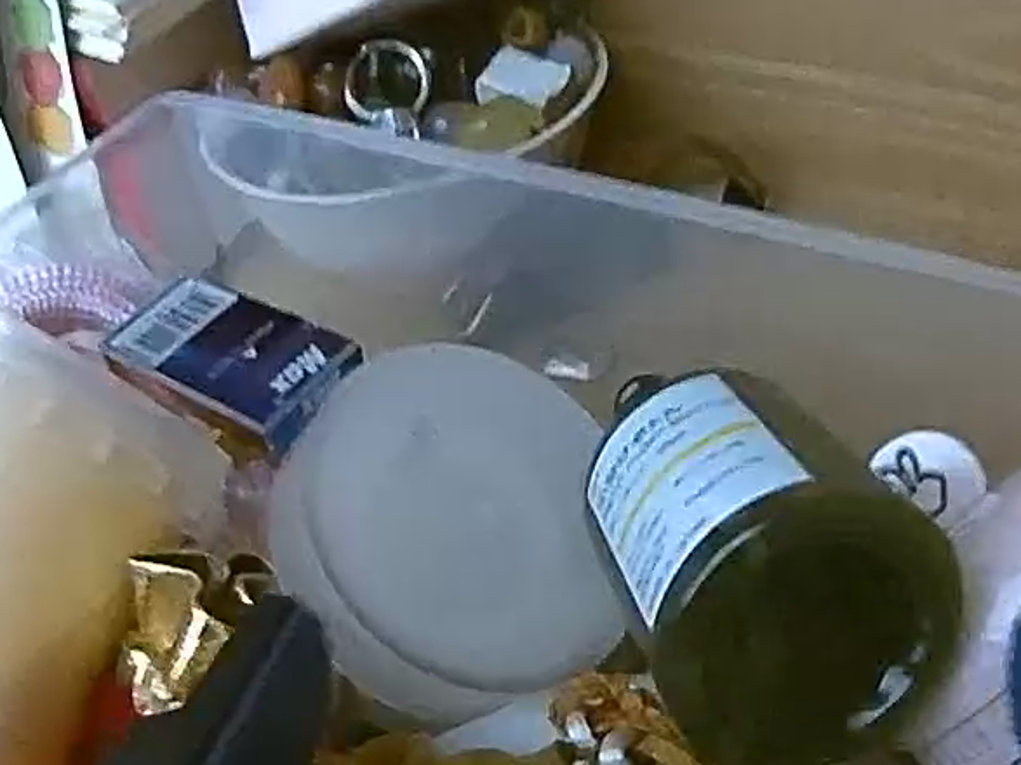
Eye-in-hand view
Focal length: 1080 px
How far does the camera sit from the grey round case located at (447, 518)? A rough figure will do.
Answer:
I'd say 17 centimeters.
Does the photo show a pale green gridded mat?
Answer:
Nope
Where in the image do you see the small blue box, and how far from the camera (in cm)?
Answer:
(239, 371), 18 centimeters
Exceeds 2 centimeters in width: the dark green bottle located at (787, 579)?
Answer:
Yep
